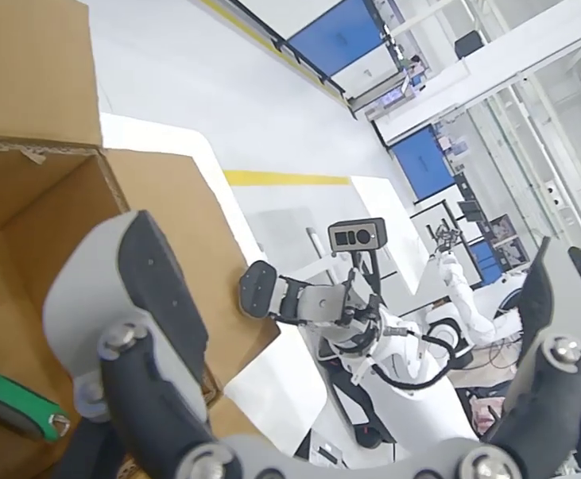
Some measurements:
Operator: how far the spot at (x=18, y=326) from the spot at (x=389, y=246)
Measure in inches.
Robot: 57.4 inches
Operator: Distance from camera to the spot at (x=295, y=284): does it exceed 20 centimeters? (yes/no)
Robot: Yes.
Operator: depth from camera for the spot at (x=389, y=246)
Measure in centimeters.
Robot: Somewhere near 166.4 centimeters.
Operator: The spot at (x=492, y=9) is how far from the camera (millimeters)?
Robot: Depth: 5294 millimeters.
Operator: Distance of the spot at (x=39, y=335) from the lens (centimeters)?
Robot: 39.3 centimeters from the camera.
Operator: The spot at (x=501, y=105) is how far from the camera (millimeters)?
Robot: Depth: 6138 millimeters.
